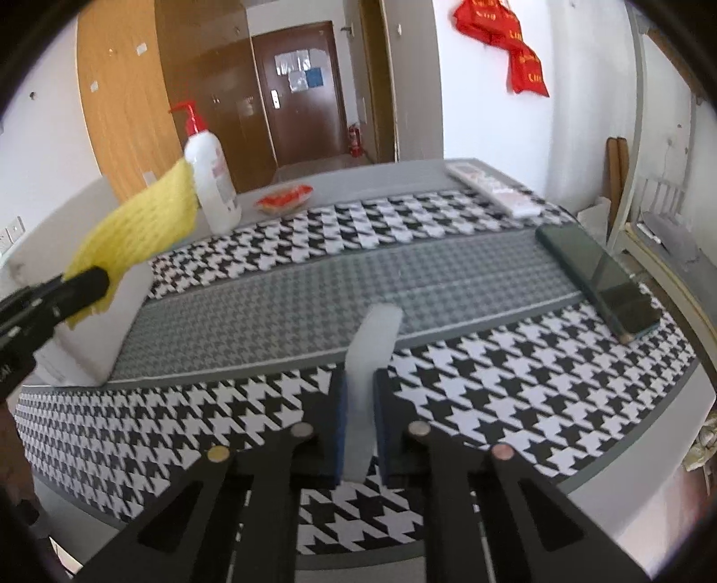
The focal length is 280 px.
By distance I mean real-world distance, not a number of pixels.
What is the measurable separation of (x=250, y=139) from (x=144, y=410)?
111.01 inches

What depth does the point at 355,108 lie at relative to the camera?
2.924 meters

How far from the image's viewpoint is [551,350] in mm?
155

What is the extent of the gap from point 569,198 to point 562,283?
5.985 ft

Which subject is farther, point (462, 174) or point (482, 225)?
point (462, 174)

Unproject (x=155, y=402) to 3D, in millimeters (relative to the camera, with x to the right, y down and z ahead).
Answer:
(-157, 75, 160)

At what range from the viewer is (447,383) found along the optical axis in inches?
6.04

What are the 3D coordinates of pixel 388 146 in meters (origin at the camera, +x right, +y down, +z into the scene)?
(0.293, -1.574, 2.389)

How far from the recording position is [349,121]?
3.047 meters

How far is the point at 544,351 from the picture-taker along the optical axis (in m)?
0.156

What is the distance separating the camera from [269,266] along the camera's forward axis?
26.4 cm

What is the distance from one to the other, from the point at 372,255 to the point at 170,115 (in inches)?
55.03

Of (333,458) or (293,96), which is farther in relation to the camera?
(293,96)

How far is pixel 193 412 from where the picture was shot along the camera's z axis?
0.506 ft

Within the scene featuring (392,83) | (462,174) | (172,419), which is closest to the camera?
(172,419)

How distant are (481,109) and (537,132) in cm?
39.7

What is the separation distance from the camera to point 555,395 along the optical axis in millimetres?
132
